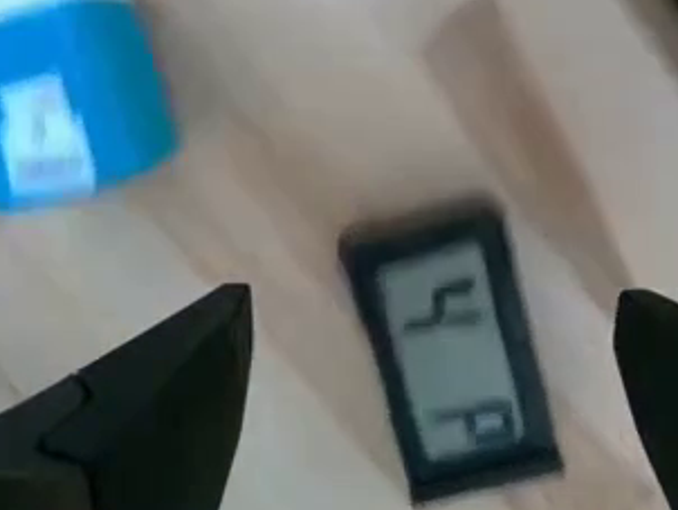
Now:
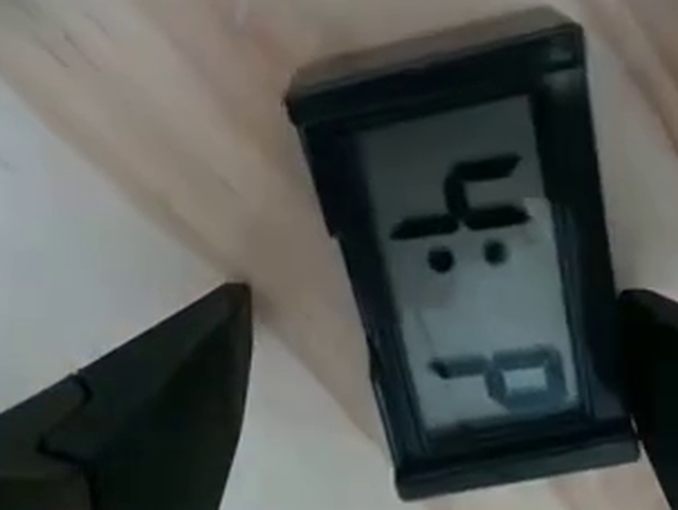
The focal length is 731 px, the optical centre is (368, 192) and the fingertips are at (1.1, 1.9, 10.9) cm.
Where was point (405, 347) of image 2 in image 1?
[412, 402]
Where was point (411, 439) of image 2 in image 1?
[418, 466]
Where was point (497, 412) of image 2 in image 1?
[470, 447]
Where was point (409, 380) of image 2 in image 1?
[415, 426]
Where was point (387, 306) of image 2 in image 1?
[399, 377]
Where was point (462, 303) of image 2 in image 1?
[447, 373]
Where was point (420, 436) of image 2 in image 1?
[424, 465]
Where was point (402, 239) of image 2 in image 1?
[408, 334]
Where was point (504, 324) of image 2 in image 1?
[473, 385]
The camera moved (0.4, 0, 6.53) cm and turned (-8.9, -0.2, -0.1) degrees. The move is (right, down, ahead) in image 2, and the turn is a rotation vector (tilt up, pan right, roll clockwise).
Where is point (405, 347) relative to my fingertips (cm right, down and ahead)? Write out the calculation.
In image 1: (412, 402)
Lens distortion: small
Corrected for the turn = (412, 402) rotated by (8.9, 0.2, 0.1) degrees = (413, 284)
Shift in y = 284 − 347 = -63 px
Pixels from centre = 284 − 192 = 92 px
Depth = (focal length × move down − pixels from centre × move ahead) / shift = (731 × 0 − 92 × 6.53) / (-63) = (0 − 600.76) / (-63) = -600.76 / (-63) = 9.5 cm
Right of the camera = (x − centre x) × depth / focal length = (405 − 368) × 9.5 / 731 = 0.5 cm
Down from the camera = (y − centre y) × depth / focal length = (347 − 192) × 9.5 / 731 = 2.0 cm
From the fingertips = (right, down, depth) − fingertips = (0.5, 2.0, 9.5) − (1.1, 1.9, 10.9) = (-0.6, 0.1, -1.4) cm
Would the fingertips close on that exact spot? yes
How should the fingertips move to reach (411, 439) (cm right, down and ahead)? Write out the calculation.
In image 1: (418, 466)
Lens distortion: small
Corrected for the turn = (418, 466) rotated by (8.9, 0.2, 0.1) degrees = (418, 343)
Shift in y = 343 − 439 = -96 px
Pixels from centre = 343 − 192 = 151 px
Depth = (focal length × move down − pixels from centre × move ahead) / shift = (731 × 0 − 151 × 6.53) / (-96) = (0 − 986.03) / (-96) = -986.03 / (-96) = 10.3 cm
Right of the camera = (x − centre x) × depth / focal length = (411 − 368) × 10.3 / 731 = 0.6 cm
Down from the camera = (y − centre y) × depth / focal length = (439 − 192) × 10.3 / 731 = 3.5 cm
From the fingertips = (right, down, depth) − fingertips = (0.6, 3.5, 10.3) − (1.1, 1.9, 10.9) = (-0.5, 1.6, -0.6) cm
Would the fingertips close on that exact spot? maybe
